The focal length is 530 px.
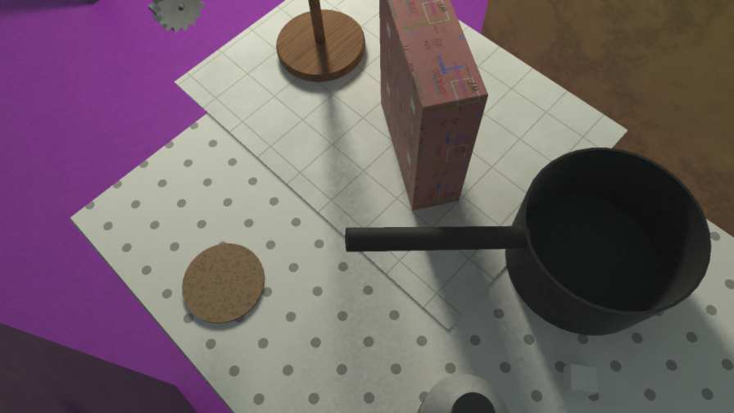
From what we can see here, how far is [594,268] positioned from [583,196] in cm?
8.7

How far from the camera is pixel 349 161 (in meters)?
0.642

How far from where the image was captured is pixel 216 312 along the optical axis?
56.5cm

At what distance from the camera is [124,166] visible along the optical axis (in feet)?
4.873

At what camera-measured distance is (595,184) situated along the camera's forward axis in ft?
1.922

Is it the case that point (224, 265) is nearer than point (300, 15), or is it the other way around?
point (224, 265)

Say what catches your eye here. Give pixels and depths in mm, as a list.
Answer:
- box (429, 97): 437 mm
- coaster (223, 283): 579 mm
- pot (585, 241): 584 mm

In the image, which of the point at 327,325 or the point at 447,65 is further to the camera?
the point at 327,325

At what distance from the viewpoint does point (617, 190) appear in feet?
1.901

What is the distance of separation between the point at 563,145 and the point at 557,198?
0.077 meters

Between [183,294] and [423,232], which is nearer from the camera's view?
[423,232]

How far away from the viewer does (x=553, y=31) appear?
3.459 ft

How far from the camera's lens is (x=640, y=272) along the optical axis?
1.858ft

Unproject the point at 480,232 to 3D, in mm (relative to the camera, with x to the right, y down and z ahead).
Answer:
(104, 24, 486)

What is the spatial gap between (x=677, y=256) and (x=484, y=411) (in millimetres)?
295

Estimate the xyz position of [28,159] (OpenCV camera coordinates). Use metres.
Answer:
(-0.965, -0.134, 1.507)

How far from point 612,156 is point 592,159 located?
0.018 meters

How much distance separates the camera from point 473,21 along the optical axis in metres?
1.675
